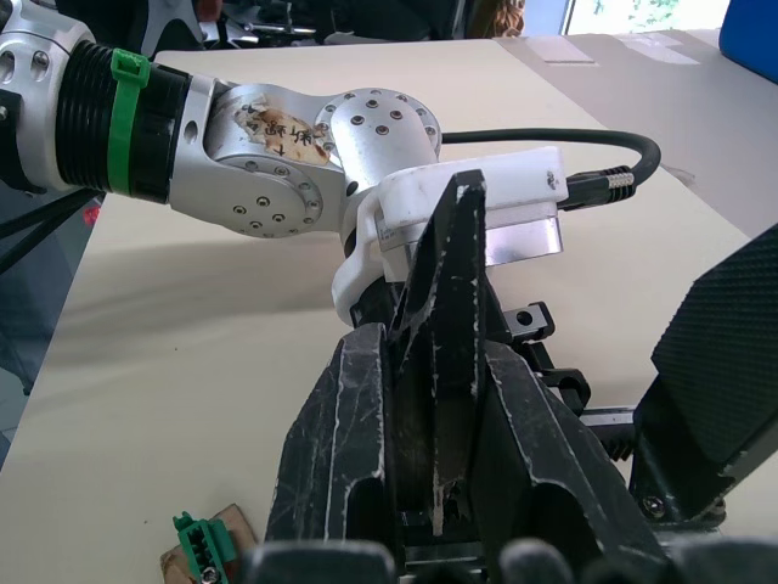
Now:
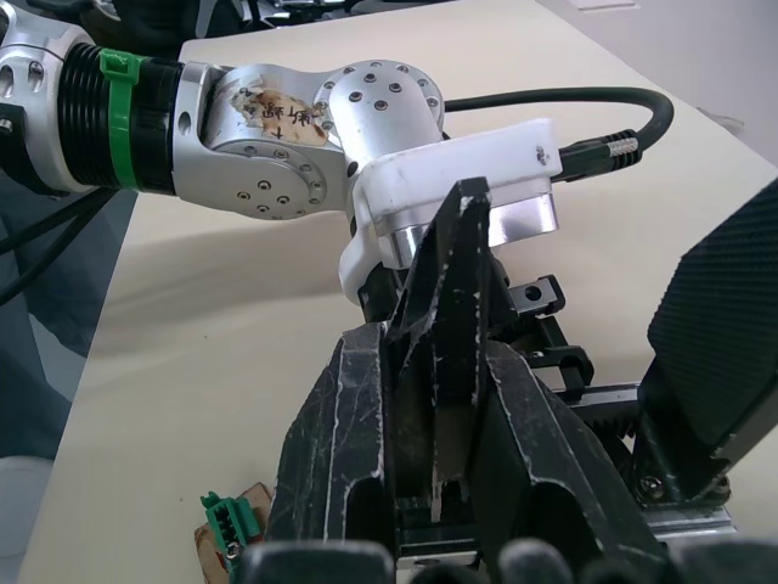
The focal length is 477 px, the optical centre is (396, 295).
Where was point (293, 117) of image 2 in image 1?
[295, 136]
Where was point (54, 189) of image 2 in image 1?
[34, 185]
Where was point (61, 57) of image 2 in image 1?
[68, 51]
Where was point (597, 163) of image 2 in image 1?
[596, 194]
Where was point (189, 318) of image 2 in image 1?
[163, 331]
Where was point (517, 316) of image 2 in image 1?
[510, 338]
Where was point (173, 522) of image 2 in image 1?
[141, 546]
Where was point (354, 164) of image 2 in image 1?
[354, 184]
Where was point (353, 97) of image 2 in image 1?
[355, 121]
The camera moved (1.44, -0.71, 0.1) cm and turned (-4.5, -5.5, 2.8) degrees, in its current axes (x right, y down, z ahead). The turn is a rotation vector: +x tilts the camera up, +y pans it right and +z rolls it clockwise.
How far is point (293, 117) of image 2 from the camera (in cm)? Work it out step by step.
Match in image 1: (295, 136)
Lens distortion: small
Without the rotation = (295, 136) rotated by (4.5, 5.5, -2.8) degrees = (331, 100)
Parallax in x = 331 - 293 = 38 px
Pixels from centre = 331 - 396 = -65 px
Depth = (focal length * move right - pixels from centre * move ahead) / parallax = (477 * 1.44 - (-65) * 0.1) / 38 = (686.88 - (-6.5)) / 38 = 693.38 / 38 = 18.2 cm
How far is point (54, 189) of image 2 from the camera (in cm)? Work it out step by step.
Match in image 1: (34, 185)
Lens distortion: too large to triangulate
Depth by eye ~ 19.4 cm
